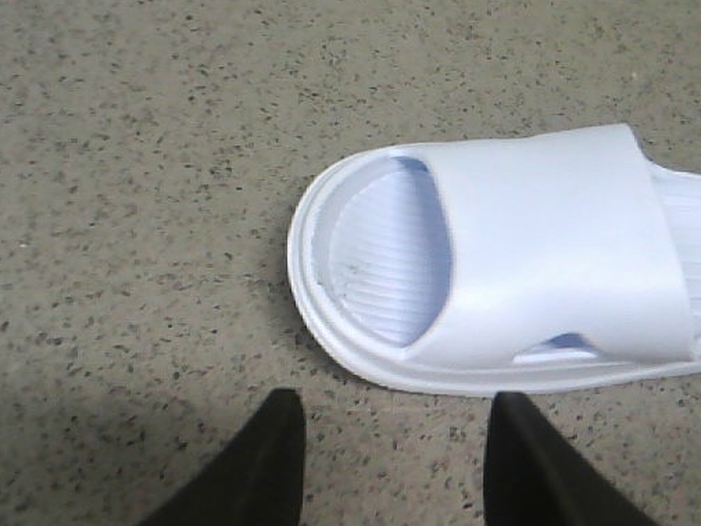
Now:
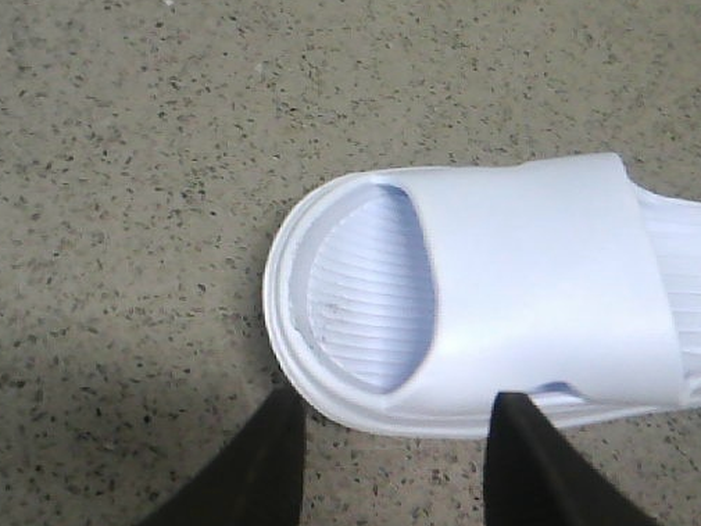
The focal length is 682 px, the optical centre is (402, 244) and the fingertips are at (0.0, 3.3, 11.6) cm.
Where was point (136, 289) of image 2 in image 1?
[167, 256]
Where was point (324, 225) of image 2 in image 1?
[345, 192]
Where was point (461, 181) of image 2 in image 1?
[477, 150]
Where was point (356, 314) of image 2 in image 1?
[375, 276]
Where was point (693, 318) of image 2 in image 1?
out of view
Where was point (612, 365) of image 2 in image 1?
[624, 318]
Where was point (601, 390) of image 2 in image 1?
[614, 342]
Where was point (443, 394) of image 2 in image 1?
[461, 347]
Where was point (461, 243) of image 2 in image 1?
[476, 206]
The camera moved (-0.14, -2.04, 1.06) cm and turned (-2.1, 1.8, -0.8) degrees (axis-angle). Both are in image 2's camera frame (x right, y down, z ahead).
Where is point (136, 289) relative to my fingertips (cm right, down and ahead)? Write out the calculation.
Same point in image 1: (167, 256)
Lens distortion: small
Corrected for the turn = (167, 256) rotated by (2.1, -1.8, 0.8) degrees = (143, 228)
Shift in y = 228 - 289 = -61 px
Pixels from centre = 228 - 244 = -16 px
Depth = (focal length * move down - pixels from centre * move ahead) / shift = (682 * (-2.04) - (-16) * 1.06) / (-61) = (-1391.28 - (-16.96)) / (-61) = -1374.32 / (-61) = 22.5 cm
Right of the camera = (x - centre x) * depth / focal length = (136 - 402) * 22.5 / 682 = -8.8 cm
Down from the camera = (y - centre y) * depth / focal length = (289 - 244) * 22.5 / 682 = 1.5 cm
From the fingertips = (right, down, depth) - fingertips = (-8.8, 1.5, 22.5) - (0.0, 3.3, 11.6) = (-8.8, -1.8, 10.9) cm
Would the fingertips close on that exact spot? no
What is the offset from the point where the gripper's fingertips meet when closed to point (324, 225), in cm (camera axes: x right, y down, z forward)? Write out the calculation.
Same point in image 1: (345, 192)
Lens distortion: small
Corrected for the turn = (345, 192) rotated by (2.1, -1.8, 0.8) degrees = (324, 166)
Shift in y = 166 - 225 = -59 px
Pixels from centre = 166 - 244 = -78 px
Depth = (focal length * move down - pixels from centre * move ahead) / shift = (682 * (-2.04) - (-78) * 1.06) / (-59) = (-1391.28 - (-82.68)) / (-59) = -1308.6 / (-59) = 22.2 cm
Right of the camera = (x - centre x) * depth / focal length = (324 - 402) * 22.2 / 682 = -2.5 cm
Down from the camera = (y - centre y) * depth / focal length = (225 - 244) * 22.2 / 682 = -0.6 cm
From the fingertips = (right, down, depth) - fingertips = (-2.5, -0.6, 22.2) - (0.0, 3.3, 11.6) = (-2.5, -3.9, 10.6) cm
Would the fingertips close on that exact spot? no
